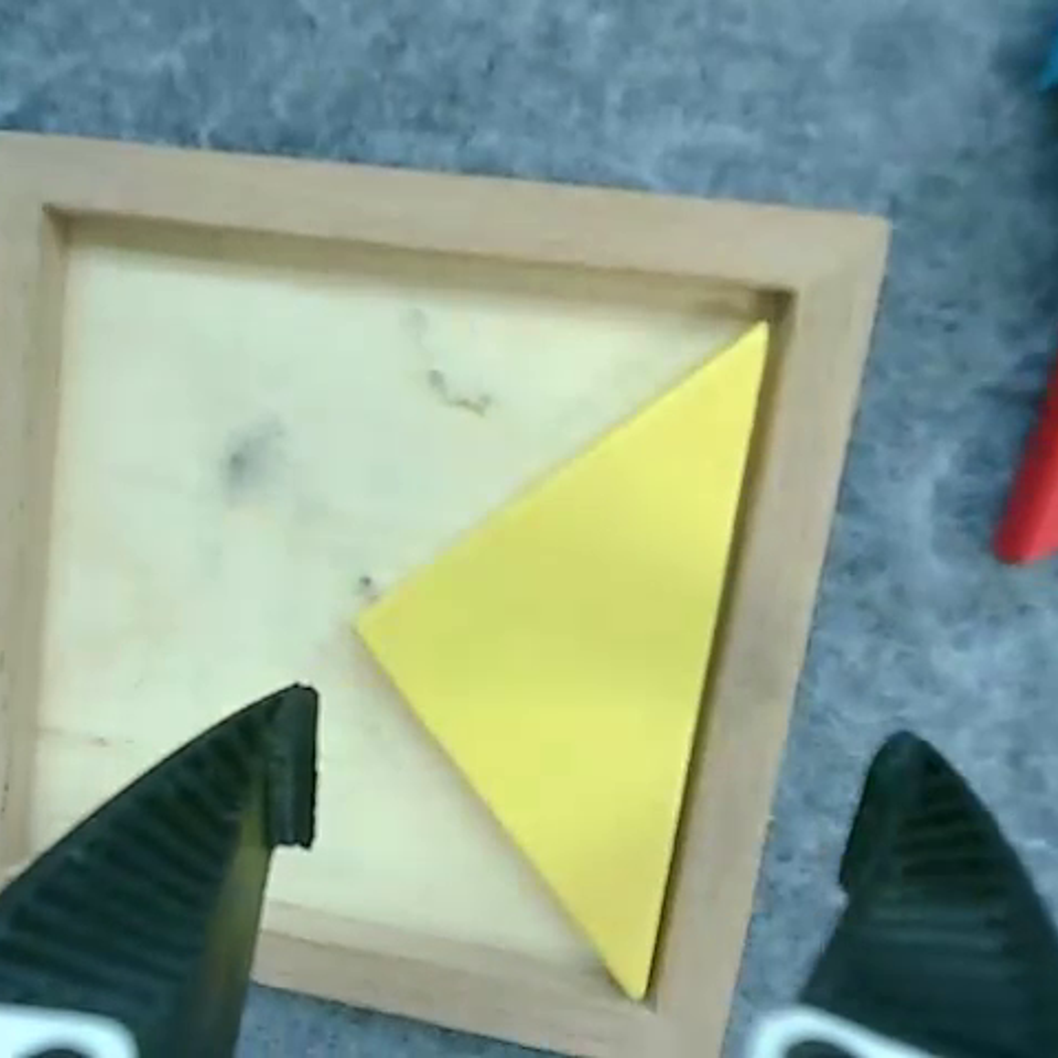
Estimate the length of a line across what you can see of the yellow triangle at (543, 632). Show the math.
Physical size ≈ 4.6 cm
Endpoints: (374, 600), (708, 664)
Size in pixels = sqrt((708 - 374)^2 + (664 - 600)^2) = 340 px
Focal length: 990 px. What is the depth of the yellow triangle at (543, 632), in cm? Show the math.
Depth = focal length * physical size / size in pixels = 990 * 4.6 / 340 = 13.4 cm
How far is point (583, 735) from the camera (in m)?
0.14
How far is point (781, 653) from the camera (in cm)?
13.0
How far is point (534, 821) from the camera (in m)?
0.14
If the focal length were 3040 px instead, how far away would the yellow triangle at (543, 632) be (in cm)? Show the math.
Depth = focal length * physical size / size in pixels = 3040 * 4.6 / 340 = 41.1 cm
